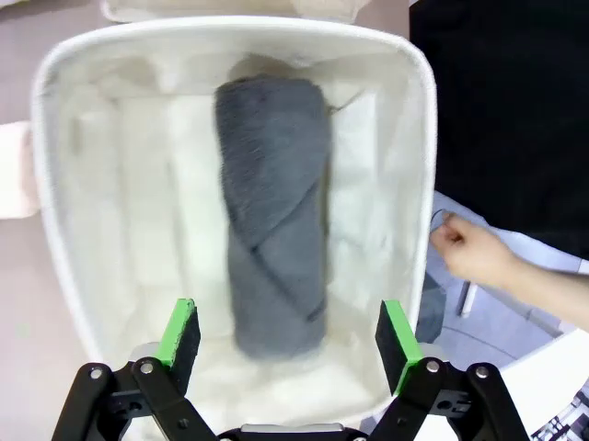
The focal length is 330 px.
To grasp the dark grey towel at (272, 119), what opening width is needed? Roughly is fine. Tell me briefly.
Around 63 millimetres across.
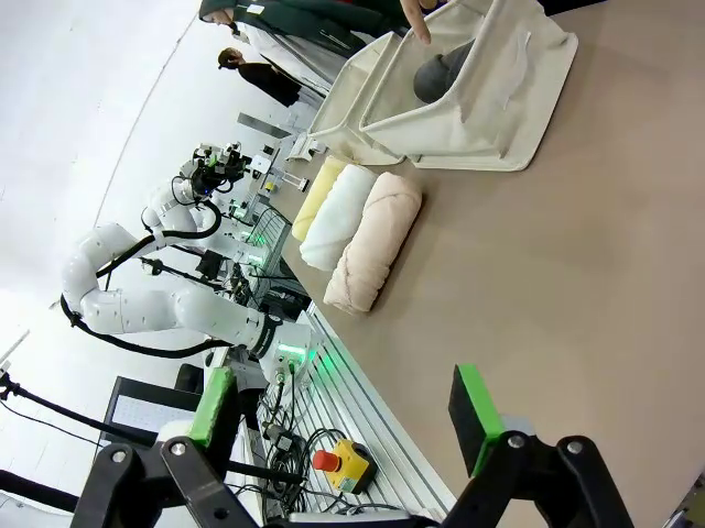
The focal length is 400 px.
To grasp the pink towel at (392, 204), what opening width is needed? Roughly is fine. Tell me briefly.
Around 67 millimetres across.
